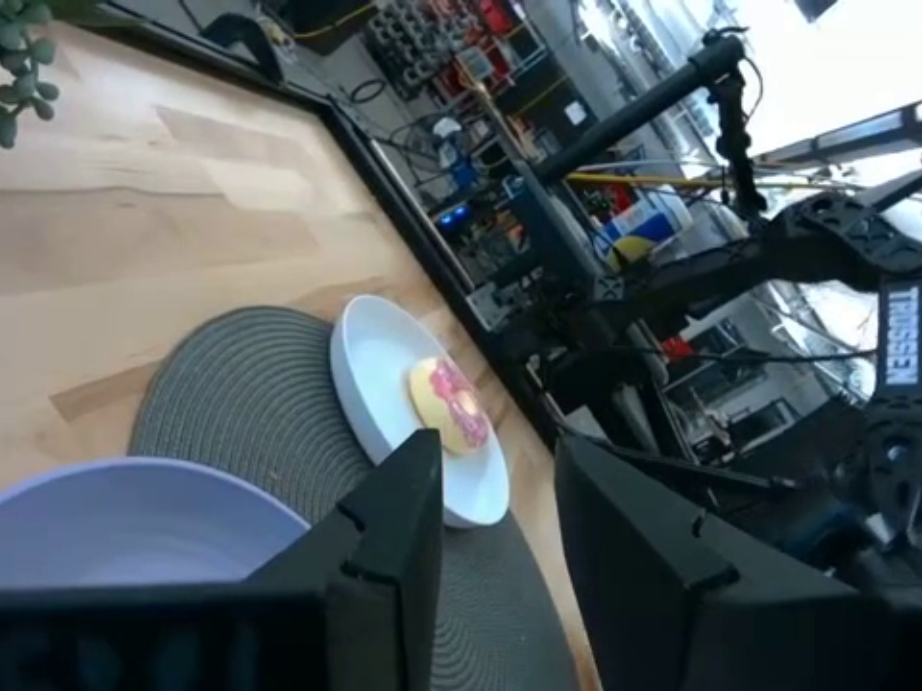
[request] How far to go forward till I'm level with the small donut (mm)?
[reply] 335 millimeters
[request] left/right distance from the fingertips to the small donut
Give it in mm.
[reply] Left 21 millimeters
